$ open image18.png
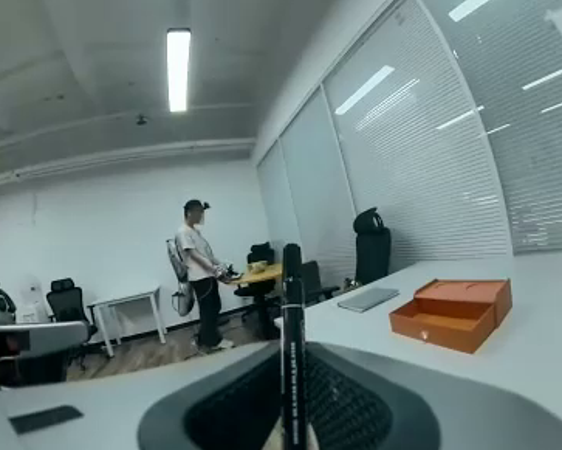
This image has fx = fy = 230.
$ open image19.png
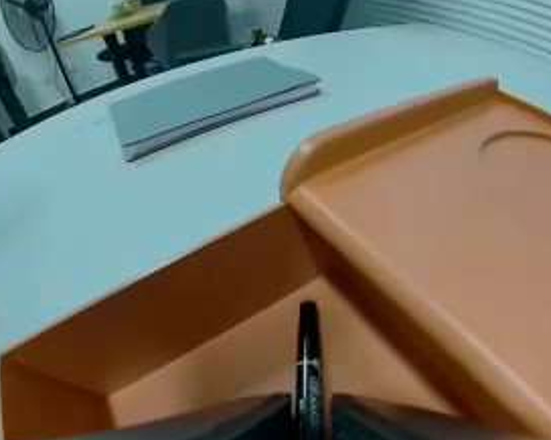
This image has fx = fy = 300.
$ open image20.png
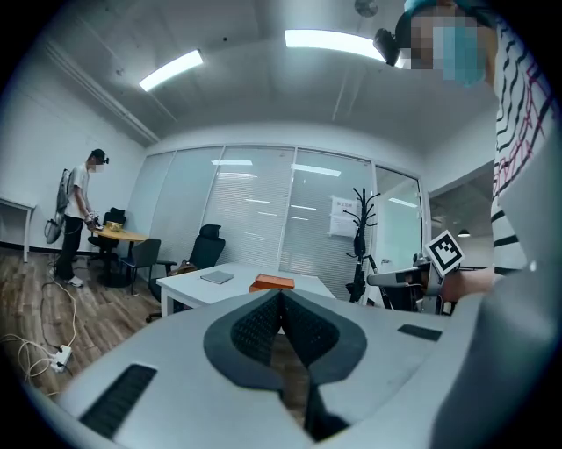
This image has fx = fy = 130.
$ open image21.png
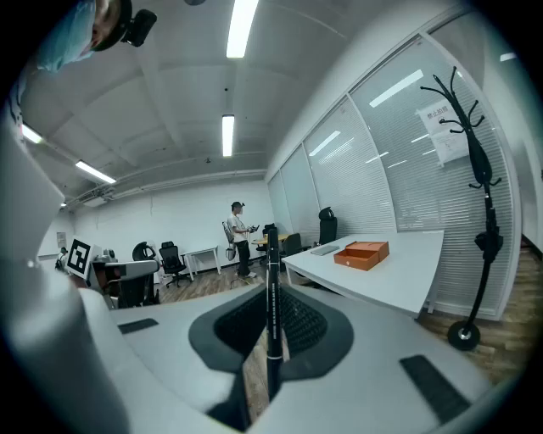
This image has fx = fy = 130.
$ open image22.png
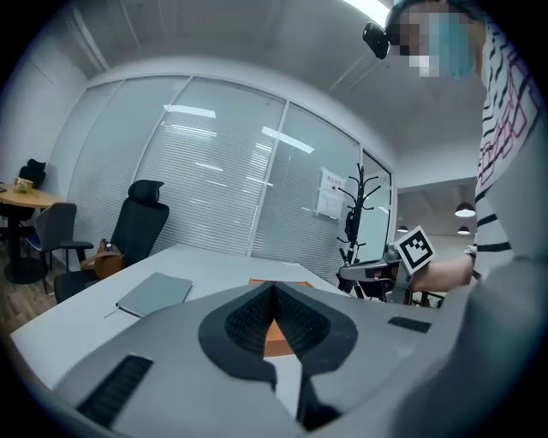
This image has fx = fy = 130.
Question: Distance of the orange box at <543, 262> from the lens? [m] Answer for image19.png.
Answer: Approximately 0.069 metres.

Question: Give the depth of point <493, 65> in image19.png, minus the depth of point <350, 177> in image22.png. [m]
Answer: -0.771 metres.

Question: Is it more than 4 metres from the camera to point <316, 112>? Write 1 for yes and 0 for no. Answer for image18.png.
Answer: 0

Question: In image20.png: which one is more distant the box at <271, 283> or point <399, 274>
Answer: The box at <271, 283>.

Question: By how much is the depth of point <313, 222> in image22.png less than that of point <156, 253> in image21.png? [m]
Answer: 1.834 metres.

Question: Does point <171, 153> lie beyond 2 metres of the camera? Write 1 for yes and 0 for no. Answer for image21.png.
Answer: 1

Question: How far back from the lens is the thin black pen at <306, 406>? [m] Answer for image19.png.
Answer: Approximately 0.100 metres.

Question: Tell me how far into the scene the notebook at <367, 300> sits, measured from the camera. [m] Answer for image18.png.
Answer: Approximately 0.865 metres.

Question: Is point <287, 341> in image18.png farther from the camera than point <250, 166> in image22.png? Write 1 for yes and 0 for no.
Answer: 0

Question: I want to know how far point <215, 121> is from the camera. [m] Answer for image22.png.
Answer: Approximately 0.925 metres.

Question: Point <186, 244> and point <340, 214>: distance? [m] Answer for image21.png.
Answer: Approximately 3.993 metres.

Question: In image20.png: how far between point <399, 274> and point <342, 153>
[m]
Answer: Approximately 1.920 metres.

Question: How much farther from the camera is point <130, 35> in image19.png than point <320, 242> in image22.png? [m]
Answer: 0.765 metres.

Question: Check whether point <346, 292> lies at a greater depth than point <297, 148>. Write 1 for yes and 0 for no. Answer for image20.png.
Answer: 0

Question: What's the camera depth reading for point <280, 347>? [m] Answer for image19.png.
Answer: Approximately 0.125 metres.

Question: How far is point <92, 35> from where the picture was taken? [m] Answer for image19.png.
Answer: Approximately 1.400 metres.

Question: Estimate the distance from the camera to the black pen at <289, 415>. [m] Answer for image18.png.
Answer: Approximately 0.084 metres.

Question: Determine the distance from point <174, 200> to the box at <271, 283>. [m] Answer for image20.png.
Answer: Approximately 2.033 metres.

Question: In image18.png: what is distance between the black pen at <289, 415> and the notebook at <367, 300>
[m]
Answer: Approximately 0.879 metres.

